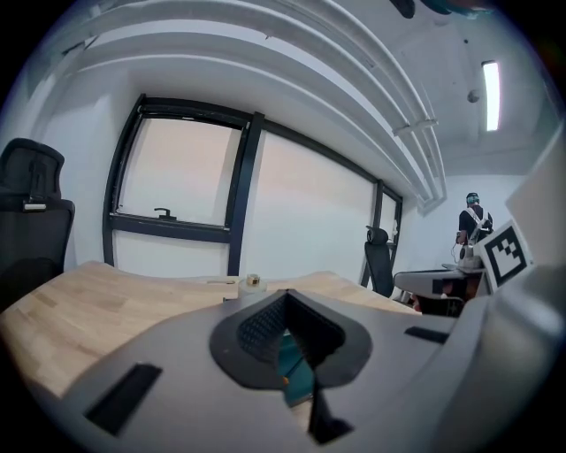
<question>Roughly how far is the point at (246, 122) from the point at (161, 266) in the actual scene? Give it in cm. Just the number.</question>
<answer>108.4</answer>
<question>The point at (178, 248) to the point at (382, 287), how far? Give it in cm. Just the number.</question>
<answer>148.5</answer>
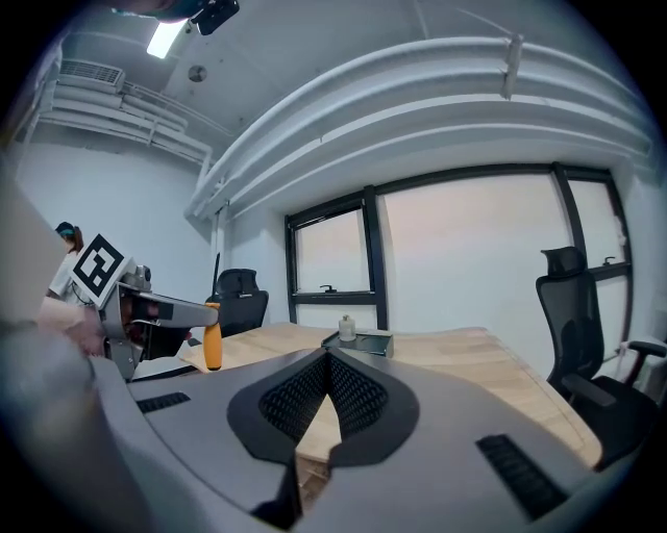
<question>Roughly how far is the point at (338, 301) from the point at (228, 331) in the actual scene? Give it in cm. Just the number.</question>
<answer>85.3</answer>
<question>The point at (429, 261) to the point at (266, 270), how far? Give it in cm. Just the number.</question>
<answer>128.5</answer>
